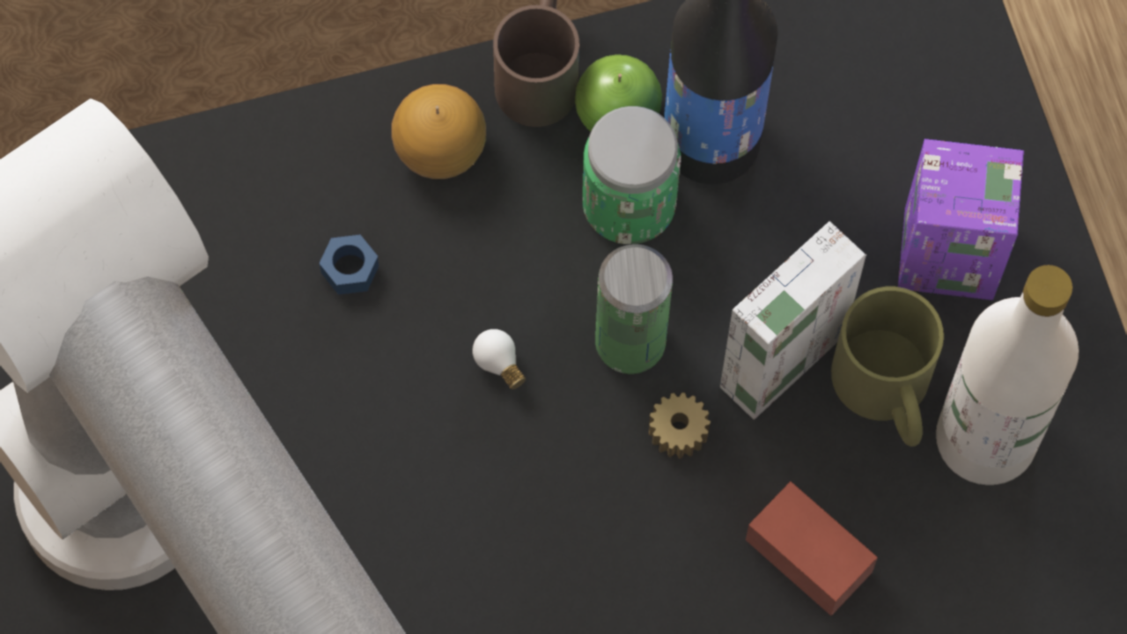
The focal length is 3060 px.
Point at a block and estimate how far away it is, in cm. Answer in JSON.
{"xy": [811, 548], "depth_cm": 222.0}
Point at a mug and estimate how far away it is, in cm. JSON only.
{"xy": [887, 357], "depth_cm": 231.1}
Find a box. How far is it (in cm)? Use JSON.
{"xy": [961, 219], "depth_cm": 221.7}
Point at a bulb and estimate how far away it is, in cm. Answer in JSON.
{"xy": [497, 357], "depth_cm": 228.3}
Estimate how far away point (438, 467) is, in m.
2.281
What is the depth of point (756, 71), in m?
2.198
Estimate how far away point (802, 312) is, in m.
2.157
